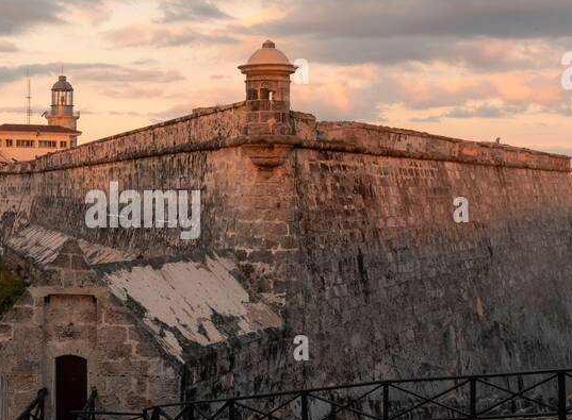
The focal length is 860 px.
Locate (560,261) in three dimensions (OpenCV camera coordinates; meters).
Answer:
(8.96, 1.75, 30.34)

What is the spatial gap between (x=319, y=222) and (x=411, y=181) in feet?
16.2

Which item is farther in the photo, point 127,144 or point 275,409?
point 127,144

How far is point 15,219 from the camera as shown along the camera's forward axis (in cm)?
3658

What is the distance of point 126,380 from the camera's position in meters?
11.4

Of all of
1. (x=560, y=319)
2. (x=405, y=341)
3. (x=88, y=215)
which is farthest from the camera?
(x=560, y=319)

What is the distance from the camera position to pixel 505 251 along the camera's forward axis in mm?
25886

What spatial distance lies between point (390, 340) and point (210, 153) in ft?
18.1

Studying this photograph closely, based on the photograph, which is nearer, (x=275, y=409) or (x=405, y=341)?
(x=275, y=409)

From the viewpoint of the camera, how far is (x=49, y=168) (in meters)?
31.6

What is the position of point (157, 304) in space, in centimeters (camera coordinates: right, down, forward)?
(-185, 136, 1220)

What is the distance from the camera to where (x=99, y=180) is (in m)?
24.6

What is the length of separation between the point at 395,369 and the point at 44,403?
9.16 meters

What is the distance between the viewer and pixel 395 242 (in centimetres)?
1982

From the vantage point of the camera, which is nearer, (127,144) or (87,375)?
(87,375)

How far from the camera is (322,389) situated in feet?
30.3

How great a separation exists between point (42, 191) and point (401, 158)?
16941 millimetres

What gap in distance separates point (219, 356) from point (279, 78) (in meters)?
6.18

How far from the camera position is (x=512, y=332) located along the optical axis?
24.9 meters

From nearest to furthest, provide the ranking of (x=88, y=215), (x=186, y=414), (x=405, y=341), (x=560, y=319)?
(x=186, y=414) → (x=405, y=341) → (x=88, y=215) → (x=560, y=319)

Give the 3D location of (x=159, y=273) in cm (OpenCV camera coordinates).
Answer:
(-197, 99, 1322)

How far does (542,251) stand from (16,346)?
69.0ft

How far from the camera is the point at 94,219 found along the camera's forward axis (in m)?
23.6
